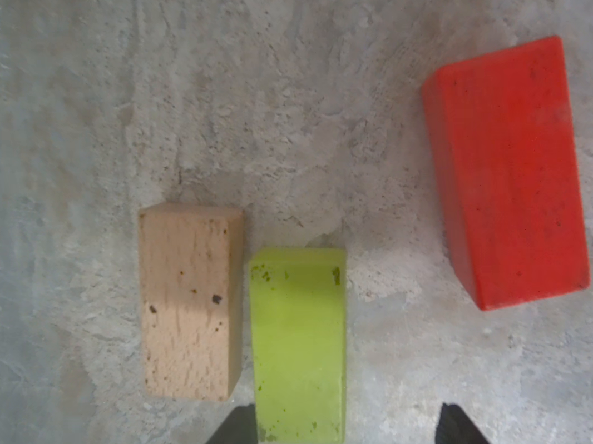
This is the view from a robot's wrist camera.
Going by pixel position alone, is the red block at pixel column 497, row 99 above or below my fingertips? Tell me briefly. The red block at pixel column 497, row 99 appears above the fingertips in the image.
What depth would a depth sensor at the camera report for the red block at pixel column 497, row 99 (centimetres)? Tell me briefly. The depth is 8.9 cm.
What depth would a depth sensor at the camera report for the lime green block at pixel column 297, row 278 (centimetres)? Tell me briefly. The depth is 11.6 cm.
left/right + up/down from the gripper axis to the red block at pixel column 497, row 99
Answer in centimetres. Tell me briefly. Shift 3.7 cm to the right and 7.0 cm up.
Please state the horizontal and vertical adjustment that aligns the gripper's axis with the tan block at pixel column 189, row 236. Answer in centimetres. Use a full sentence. Move the gripper 4.7 cm to the left and 2.9 cm up.
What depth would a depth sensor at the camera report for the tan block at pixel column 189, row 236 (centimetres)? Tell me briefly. The depth is 11.5 cm.
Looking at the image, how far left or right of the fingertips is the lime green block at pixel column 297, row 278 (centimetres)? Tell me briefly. Something like 1.5 cm to the left.
